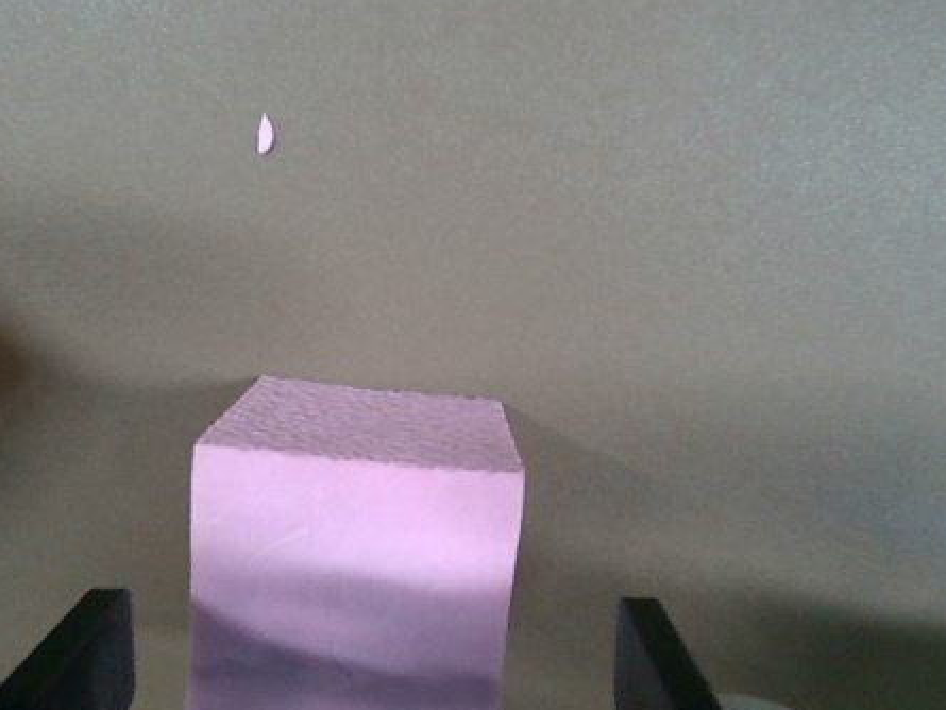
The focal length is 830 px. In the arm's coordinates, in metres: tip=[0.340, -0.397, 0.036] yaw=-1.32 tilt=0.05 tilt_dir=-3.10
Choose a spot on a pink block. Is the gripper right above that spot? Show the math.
Pink block: pixel (358, 528)
Where the gripper would land: (375, 637)
Error right in the image ≈ -0.001 m
Error up in the image ≈ 0.029 m
Image right, in the arm's axes = (cos(yaw), sin(yaw)) = (cos(-1.32), sin(-1.32)) = (0.248, -0.969)
Image up, in the arm's axes = (-sin(yaw), cos(yaw)) = (0.969, 0.248)
Move = error right × image right + error up × image up = -0.001 × (0.248, -0.969) + 0.029 × (0.969, 0.248) = (0.028, 0.008) m
Target = tip + move = (0.340, -0.397) + (0.028, 0.008) = (0.368, -0.389) m
Distance to move = √(0.028² + 0.008²) = 0.029 m
Lined up (within 0.02 m)? 0.029 ≥ 0.02, so no
